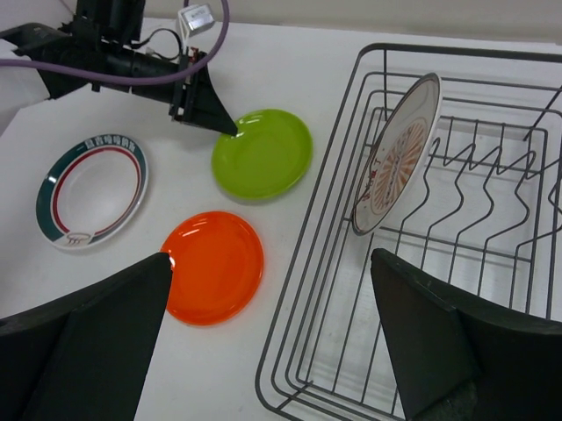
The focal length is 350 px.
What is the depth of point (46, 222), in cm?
53.9
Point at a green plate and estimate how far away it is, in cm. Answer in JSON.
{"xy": [258, 162], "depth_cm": 50.6}
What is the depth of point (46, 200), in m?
0.56
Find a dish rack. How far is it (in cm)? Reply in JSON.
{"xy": [475, 223], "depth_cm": 40.8}
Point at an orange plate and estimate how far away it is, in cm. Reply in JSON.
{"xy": [215, 252], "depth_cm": 46.6}
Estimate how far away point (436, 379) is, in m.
0.09
